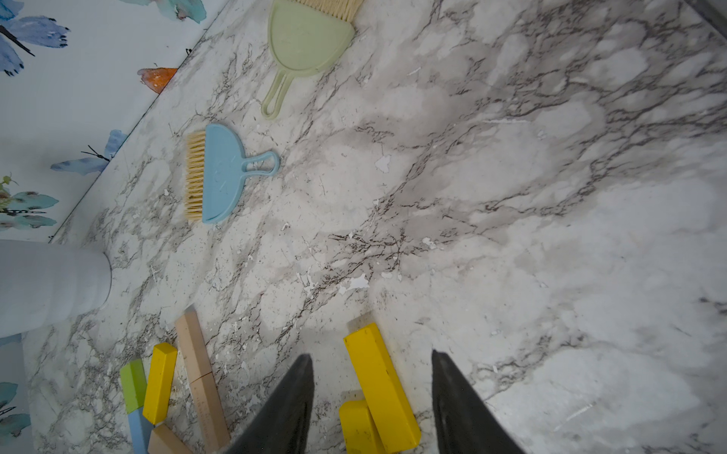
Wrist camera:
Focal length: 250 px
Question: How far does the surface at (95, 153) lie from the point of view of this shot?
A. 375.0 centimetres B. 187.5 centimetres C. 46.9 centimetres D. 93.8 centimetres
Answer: C

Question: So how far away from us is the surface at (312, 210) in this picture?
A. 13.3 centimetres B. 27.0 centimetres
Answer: B

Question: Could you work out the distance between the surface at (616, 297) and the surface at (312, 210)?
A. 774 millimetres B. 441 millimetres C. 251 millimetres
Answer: C

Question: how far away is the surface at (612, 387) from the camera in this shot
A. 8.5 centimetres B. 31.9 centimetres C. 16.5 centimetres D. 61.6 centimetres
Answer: C

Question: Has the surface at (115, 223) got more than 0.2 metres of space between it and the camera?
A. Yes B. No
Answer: A

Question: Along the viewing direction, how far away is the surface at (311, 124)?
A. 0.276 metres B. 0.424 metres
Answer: A

